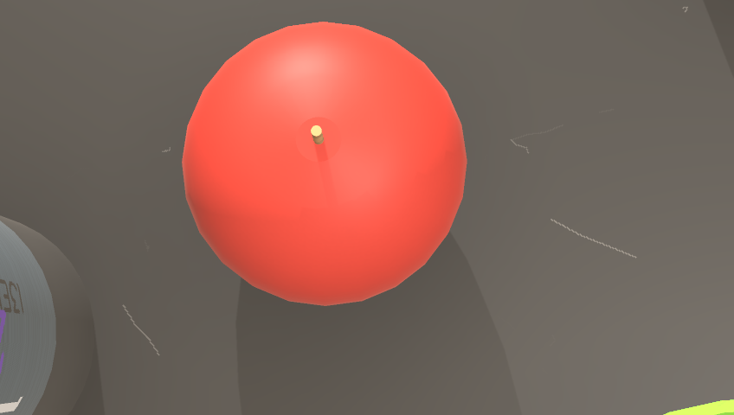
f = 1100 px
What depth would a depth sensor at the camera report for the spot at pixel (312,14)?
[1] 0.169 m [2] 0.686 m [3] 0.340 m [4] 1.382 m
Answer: [3]
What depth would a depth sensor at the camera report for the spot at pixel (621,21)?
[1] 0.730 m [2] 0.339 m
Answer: [2]
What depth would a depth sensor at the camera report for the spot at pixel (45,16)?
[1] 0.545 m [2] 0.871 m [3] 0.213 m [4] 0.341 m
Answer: [4]
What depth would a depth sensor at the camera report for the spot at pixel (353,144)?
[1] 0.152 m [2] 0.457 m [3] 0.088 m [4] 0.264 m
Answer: [4]
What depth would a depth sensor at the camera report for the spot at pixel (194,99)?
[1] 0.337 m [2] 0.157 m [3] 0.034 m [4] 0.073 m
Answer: [1]
